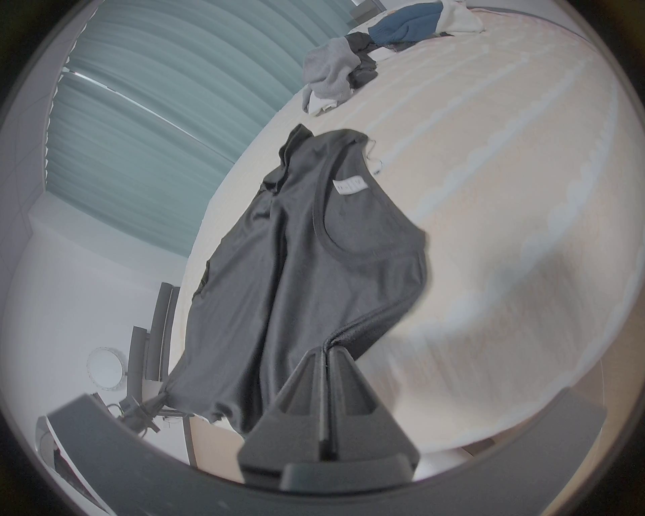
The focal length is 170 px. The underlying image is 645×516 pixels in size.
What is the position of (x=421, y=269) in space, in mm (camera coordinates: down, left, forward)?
(7, -65, 104)

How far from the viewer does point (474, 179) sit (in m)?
0.096

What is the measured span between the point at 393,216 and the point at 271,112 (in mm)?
1597

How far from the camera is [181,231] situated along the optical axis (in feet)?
5.864

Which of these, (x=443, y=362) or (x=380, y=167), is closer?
(x=443, y=362)

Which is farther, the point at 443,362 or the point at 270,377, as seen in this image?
the point at 270,377

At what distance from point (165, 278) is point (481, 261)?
9.200 feet

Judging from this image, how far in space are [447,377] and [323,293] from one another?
0.358 feet

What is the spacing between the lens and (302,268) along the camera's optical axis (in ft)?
0.547

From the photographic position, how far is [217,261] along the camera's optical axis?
0.393 m

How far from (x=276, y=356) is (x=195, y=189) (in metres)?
1.983

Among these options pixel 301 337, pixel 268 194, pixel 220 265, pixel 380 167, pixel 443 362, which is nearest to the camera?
pixel 443 362

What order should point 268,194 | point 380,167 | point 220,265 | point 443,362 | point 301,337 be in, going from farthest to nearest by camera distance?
point 220,265 > point 268,194 > point 380,167 > point 301,337 > point 443,362

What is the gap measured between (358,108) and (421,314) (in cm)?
32.4

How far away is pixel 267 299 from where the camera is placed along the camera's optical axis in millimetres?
175

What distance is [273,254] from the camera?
0.199 metres

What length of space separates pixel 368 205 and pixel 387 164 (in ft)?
0.171

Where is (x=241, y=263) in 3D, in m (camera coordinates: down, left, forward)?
(0.009, 0.140, 0.287)

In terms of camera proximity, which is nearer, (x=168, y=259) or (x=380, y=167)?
(x=380, y=167)

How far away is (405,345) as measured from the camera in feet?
0.318

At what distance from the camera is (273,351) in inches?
5.50

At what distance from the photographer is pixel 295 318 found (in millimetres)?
153

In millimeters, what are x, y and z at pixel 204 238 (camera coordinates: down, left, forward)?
(-93, 558, 728)
